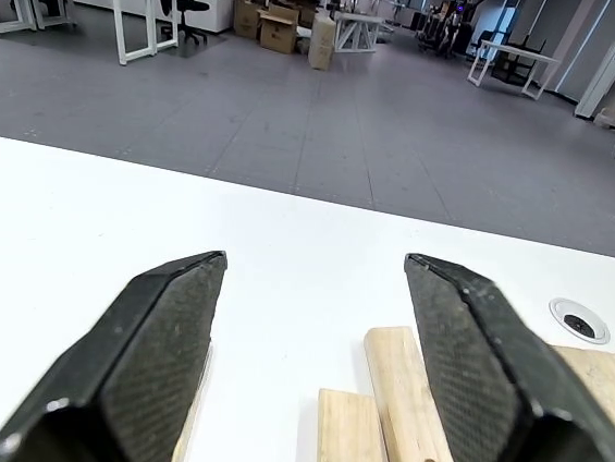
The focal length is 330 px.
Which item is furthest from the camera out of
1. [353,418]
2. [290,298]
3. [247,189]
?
[247,189]

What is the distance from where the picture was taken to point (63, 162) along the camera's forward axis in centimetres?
33.5

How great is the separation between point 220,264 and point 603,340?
1.133 feet

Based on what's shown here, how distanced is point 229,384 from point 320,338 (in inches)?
2.64

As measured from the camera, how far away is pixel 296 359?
0.213 metres

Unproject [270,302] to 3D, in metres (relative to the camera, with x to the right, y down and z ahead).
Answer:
(-0.028, 0.054, 0.246)

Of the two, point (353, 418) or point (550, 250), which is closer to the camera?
point (353, 418)

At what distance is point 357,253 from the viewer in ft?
1.009

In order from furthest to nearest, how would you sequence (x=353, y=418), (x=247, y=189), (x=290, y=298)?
1. (x=247, y=189)
2. (x=290, y=298)
3. (x=353, y=418)

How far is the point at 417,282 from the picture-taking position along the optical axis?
0.089 m

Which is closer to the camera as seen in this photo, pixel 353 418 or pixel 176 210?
pixel 353 418

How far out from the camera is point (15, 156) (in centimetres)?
32.8

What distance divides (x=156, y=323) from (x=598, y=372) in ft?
0.940

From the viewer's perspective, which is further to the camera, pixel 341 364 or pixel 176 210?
pixel 176 210

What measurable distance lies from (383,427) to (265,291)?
12.3cm

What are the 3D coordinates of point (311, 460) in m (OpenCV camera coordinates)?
(0.002, 0.122, 0.170)

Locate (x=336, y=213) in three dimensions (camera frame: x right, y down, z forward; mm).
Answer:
(32, -19, 354)

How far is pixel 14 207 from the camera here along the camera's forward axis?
10.94 inches

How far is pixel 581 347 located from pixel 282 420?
258 millimetres

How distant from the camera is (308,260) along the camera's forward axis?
0.288 m

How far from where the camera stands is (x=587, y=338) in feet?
0.888

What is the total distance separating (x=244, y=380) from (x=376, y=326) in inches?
4.06

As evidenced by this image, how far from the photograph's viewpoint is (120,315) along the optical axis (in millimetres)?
61
